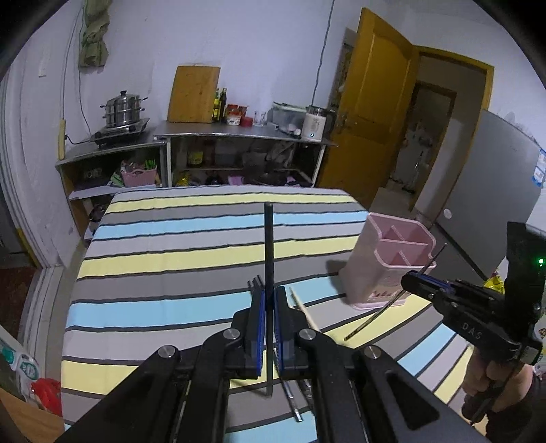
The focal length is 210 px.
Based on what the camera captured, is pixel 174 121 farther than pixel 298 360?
Yes

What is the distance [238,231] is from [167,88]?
1371 mm

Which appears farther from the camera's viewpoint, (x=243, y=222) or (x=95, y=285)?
(x=243, y=222)

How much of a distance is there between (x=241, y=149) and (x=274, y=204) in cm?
112.7

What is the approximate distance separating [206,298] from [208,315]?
3.2 centimetres

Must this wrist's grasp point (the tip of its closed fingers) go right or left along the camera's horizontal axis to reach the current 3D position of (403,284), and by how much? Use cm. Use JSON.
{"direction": "right", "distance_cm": 13.9}

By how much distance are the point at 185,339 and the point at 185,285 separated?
0.097m

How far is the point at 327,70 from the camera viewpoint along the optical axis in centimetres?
130.5

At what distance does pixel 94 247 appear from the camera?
31.8 centimetres

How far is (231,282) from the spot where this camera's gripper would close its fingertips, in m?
0.222

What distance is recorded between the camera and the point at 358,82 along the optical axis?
44.25 inches

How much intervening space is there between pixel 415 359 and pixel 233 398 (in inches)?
12.02

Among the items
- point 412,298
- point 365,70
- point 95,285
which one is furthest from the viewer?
point 365,70

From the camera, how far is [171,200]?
1.617ft

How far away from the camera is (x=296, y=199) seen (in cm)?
60.9

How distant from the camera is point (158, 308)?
10.64 inches

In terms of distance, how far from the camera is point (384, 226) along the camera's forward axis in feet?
1.119

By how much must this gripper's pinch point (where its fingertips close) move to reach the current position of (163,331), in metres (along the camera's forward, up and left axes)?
(0.115, -0.096, 0.149)

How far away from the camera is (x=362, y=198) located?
6.491ft

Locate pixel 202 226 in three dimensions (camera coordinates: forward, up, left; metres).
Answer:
(0.435, 0.025, 0.145)

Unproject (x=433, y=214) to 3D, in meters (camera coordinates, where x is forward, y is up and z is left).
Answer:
(2.283, 0.332, -2.307)

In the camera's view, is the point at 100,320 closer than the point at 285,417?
No

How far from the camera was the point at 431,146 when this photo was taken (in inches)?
110.26

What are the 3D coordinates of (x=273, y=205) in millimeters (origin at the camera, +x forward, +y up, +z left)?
(568, 89, -10)

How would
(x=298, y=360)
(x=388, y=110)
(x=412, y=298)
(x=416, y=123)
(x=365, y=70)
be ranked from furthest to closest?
(x=416, y=123) → (x=388, y=110) → (x=365, y=70) → (x=412, y=298) → (x=298, y=360)

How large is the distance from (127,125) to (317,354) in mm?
1304

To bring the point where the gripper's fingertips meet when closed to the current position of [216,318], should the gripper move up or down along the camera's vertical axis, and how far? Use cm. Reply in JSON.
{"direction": "down", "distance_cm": 8.2}
